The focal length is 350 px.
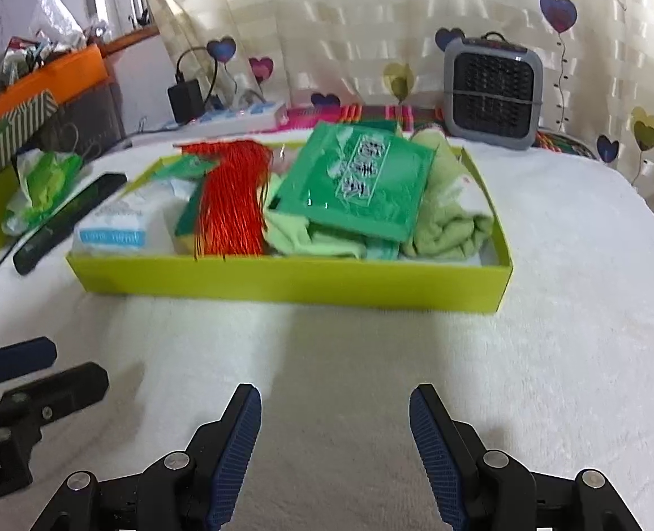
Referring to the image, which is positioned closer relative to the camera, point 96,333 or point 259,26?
point 96,333

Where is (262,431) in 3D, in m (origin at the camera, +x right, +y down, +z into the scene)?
(-0.029, 0.071, 0.137)

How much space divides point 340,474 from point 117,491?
3.43 inches

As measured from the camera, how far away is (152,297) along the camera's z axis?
206 millimetres

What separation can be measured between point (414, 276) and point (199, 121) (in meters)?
0.463

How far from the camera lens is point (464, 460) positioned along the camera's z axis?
2.72 inches

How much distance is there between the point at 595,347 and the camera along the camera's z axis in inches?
5.78

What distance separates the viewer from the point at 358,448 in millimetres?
127

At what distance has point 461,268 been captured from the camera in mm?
153

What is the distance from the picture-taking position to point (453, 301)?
0.169 m

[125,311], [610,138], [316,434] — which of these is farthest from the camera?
[610,138]

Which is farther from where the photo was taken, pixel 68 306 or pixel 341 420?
pixel 68 306

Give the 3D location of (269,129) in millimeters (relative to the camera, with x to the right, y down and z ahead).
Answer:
(-82, -195, 465)

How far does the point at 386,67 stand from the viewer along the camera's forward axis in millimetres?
472

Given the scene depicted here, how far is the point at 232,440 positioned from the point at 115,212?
6.90 inches

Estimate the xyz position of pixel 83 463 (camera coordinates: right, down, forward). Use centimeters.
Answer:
(-12.5, 9.5, 12.2)

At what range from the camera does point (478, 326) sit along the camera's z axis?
0.549 ft

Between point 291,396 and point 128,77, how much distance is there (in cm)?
69.8

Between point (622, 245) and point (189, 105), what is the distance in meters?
0.573

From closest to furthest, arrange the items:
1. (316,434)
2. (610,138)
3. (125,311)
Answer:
(316,434) → (125,311) → (610,138)

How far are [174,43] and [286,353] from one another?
567mm

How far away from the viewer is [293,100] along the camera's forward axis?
535 millimetres

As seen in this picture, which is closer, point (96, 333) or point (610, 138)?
point (96, 333)
